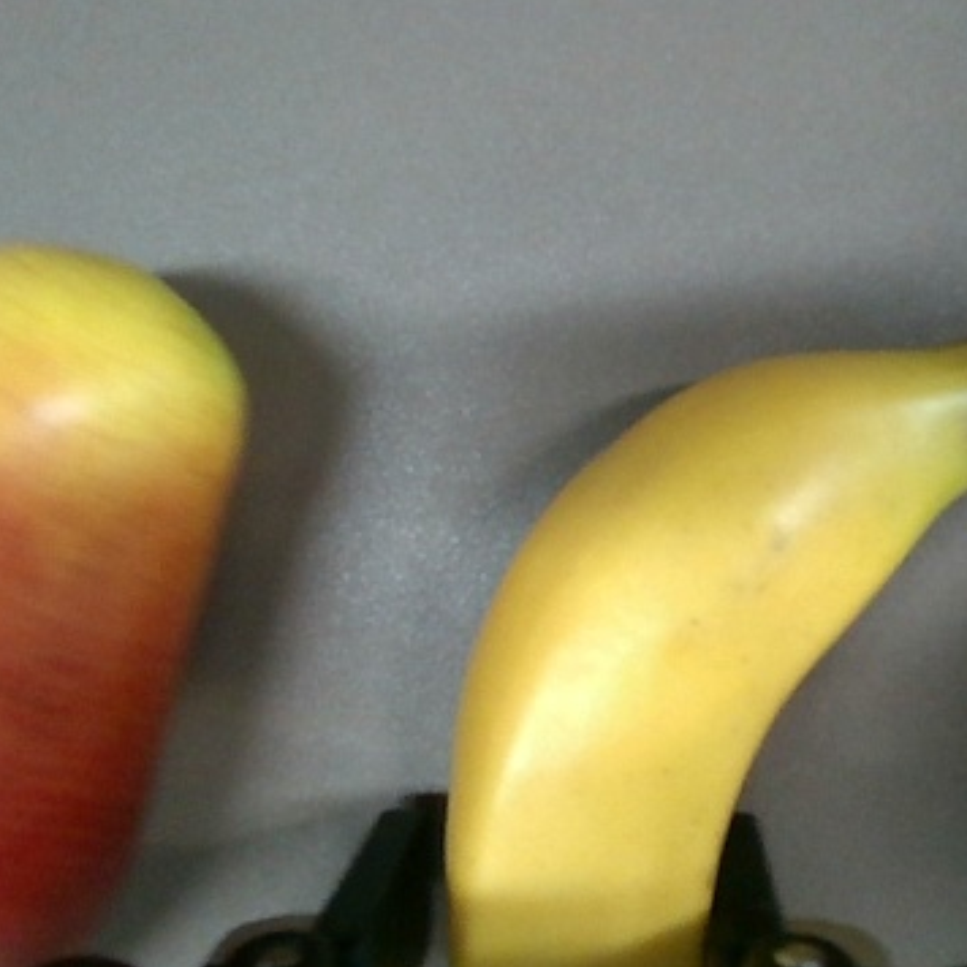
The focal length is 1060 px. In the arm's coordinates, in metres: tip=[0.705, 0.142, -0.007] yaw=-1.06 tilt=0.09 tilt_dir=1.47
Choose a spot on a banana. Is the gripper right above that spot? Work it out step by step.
Banana: pixel (704, 634)
Where the gripper would land: (564, 906)
Error right in the image ≈ 0.023 m
Error up in the image ≈ 0.049 m
Image right, in the arm's axes = (cos(yaw), sin(yaw)) = (cos(-1.06), sin(-1.06)) = (0.489, -0.872)
Image up, in the arm's axes = (-sin(yaw), cos(yaw)) = (0.872, 0.489)
Move = error right × image right + error up × image up = 0.023 × (0.489, -0.872) + 0.049 × (0.872, 0.489) = (0.054, 0.004) m
Goal = tip + move = (0.705, 0.142) + (0.054, 0.004) = (0.759, 0.146) m
Length of the move = √(0.054² + 0.004²) = 0.054 m
Lined up (within 0.02 m)? 0.054 ≥ 0.02, so no
